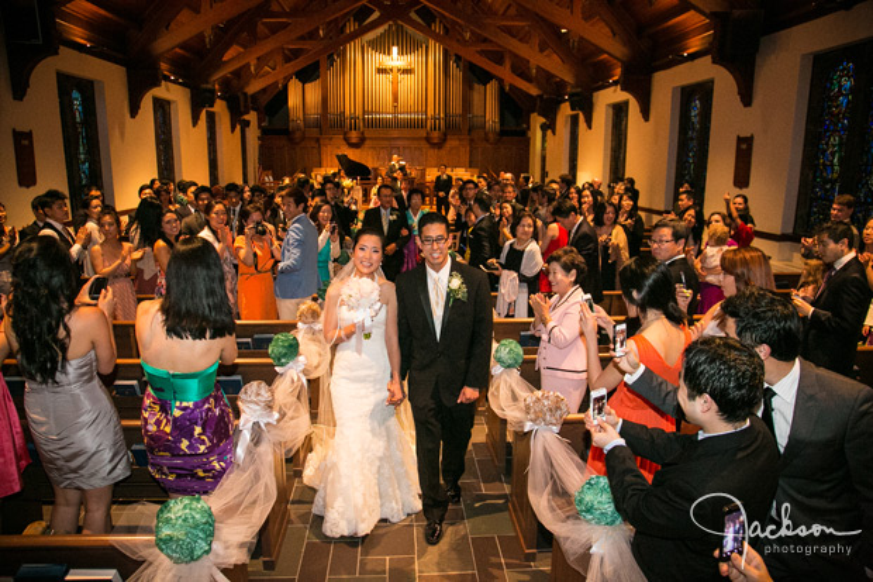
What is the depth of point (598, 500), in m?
2.053
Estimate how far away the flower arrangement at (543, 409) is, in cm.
267.8
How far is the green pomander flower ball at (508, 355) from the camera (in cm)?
335.2
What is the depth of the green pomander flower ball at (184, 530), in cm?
188.3
